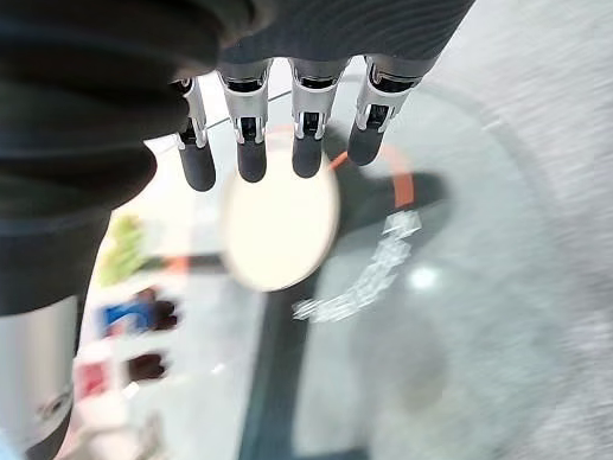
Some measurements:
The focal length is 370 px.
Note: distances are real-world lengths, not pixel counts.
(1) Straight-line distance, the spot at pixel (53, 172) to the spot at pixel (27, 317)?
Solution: It comes to 42 mm.
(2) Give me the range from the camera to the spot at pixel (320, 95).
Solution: Around 130 mm.
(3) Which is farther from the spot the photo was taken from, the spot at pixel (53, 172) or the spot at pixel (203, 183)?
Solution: The spot at pixel (203, 183) is the farther one.
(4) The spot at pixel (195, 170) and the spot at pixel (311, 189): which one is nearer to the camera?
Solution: Closer: the spot at pixel (195, 170)
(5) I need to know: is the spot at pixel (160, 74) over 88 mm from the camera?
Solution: No.
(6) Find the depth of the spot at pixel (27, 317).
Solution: Looks like 85 mm.
